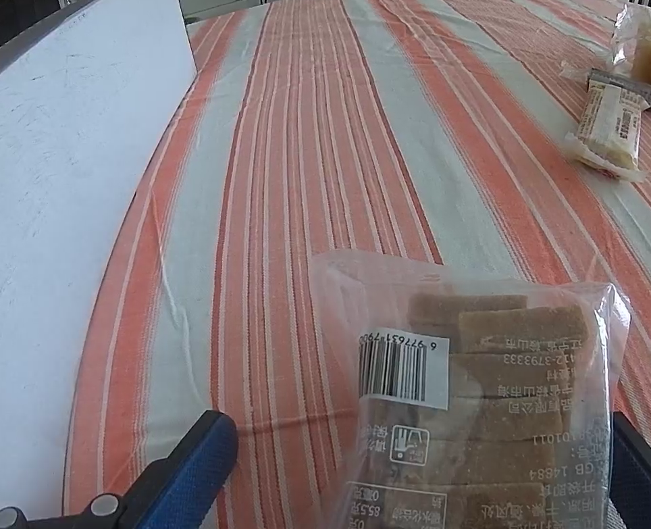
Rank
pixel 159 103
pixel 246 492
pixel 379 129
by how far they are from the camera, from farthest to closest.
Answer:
pixel 159 103, pixel 379 129, pixel 246 492

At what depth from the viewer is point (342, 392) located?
11.9 cm

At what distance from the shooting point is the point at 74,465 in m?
0.115

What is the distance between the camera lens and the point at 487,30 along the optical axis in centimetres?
29.5

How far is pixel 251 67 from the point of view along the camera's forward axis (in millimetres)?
288

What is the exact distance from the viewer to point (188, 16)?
2217 mm

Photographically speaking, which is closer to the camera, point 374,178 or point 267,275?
point 267,275

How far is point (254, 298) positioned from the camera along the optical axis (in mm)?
147

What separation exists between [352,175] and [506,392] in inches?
4.94

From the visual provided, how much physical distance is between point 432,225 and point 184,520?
0.426ft

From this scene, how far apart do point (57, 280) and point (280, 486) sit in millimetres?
111

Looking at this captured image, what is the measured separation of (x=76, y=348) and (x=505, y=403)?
5.97 inches

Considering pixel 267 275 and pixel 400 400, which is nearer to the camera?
pixel 400 400

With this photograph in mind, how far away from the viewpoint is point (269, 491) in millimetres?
103

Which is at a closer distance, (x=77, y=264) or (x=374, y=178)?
(x=77, y=264)

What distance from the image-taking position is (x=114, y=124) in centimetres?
18.4

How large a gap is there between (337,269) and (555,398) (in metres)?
0.089

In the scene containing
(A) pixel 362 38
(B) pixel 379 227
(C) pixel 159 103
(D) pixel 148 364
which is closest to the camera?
(D) pixel 148 364

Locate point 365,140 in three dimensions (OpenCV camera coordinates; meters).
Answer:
(0.018, -0.061, 0.199)

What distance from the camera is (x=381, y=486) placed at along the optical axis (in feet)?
0.241

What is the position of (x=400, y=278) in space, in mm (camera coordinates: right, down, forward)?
(26, 5, 141)

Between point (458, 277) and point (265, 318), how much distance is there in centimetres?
6.7

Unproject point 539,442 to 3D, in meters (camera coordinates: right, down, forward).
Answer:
(0.043, 0.037, 0.071)
